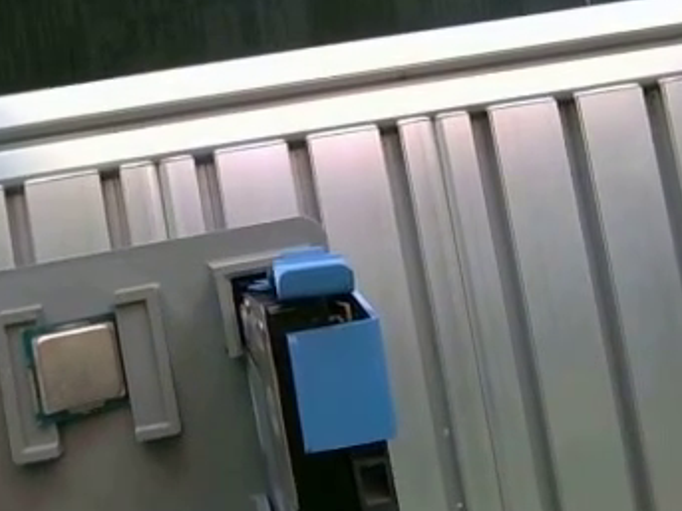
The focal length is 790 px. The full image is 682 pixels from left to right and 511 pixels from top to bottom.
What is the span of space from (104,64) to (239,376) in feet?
2.957

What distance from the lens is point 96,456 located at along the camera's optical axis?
0.306m

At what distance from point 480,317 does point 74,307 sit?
0.167 metres

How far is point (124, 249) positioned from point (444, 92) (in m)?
0.150

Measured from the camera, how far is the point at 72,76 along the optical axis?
1093 millimetres

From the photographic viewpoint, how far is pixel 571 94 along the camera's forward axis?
35.0cm

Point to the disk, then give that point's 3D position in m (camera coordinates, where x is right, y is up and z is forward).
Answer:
(313, 448), at (-0.006, -0.041, 0.170)

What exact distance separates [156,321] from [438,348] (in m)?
0.118

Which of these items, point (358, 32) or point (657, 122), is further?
point (358, 32)

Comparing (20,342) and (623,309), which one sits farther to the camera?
(623,309)

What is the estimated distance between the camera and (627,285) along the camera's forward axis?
1.146ft

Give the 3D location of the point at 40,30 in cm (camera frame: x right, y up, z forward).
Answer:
(-43.4, 32.5, 108.7)

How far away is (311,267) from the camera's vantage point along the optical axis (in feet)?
0.545

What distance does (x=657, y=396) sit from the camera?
350 mm

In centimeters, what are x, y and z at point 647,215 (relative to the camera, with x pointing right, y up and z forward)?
(13.2, 1.8, 35.2)

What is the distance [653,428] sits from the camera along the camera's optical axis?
34.9cm

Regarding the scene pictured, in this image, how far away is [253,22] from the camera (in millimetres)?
1135

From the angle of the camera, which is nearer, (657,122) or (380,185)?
(380,185)
